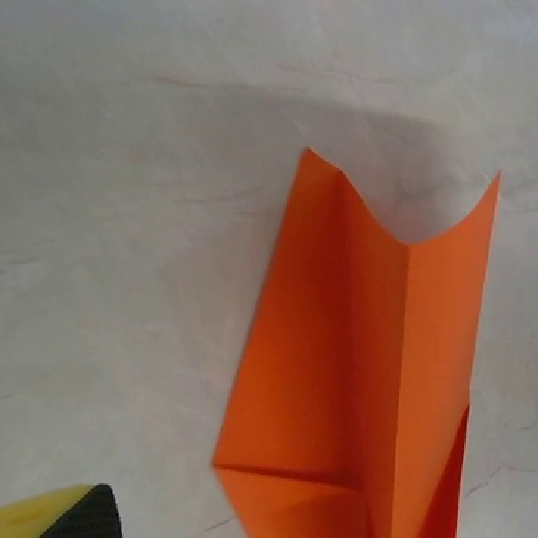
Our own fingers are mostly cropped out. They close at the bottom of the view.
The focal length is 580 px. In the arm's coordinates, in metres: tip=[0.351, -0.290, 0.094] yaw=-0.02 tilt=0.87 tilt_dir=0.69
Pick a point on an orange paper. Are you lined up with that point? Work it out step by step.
Orange paper: at (342, 441)
Spot straight below the gripper: (140, 448)
Offset right in the picture ≈ 0.067 m
Offset up in the picture ≈ -0.006 m
Picture right, in the arm's axes = (cos(yaw), sin(yaw)) = (cos(-0.02), sin(-0.02)) = (1.000, -0.020)
Picture up, in the arm's axes = (-sin(yaw), cos(yaw)) = (0.020, 1.000)
Move = offset right × picture right + offset up × picture up = 0.067 × (1.000, -0.020) + (-0.006) × (0.020, 1.000) = (0.067, -0.007) m
Goal = tip + move = (0.351, -0.290) + (0.067, -0.007) = (0.418, -0.297) m
Distance to move = √(0.067² + (-0.007)²) = 0.067 m
Lined up (within 0.02 m)? 0.067 ≥ 0.02, so no
